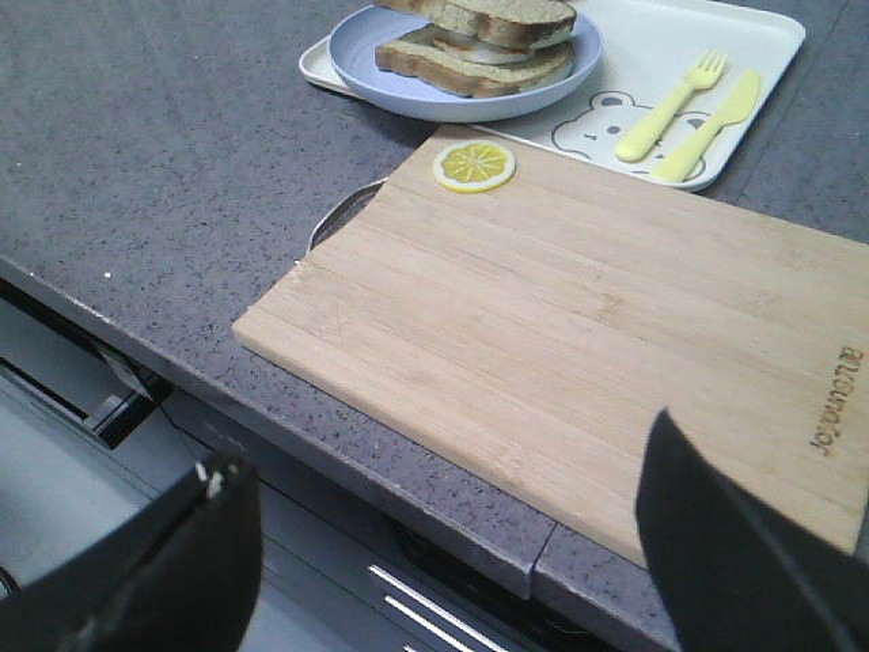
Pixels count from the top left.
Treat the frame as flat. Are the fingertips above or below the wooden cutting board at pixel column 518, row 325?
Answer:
Below.
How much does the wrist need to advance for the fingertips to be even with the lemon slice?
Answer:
38.2 cm.
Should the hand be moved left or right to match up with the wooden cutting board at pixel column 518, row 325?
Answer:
Right.
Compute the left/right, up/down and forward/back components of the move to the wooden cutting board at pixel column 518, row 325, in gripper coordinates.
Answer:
4.5 cm to the right; 7.1 cm down; 25.6 cm forward.
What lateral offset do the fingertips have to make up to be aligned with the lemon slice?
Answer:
2.3 cm to the right.
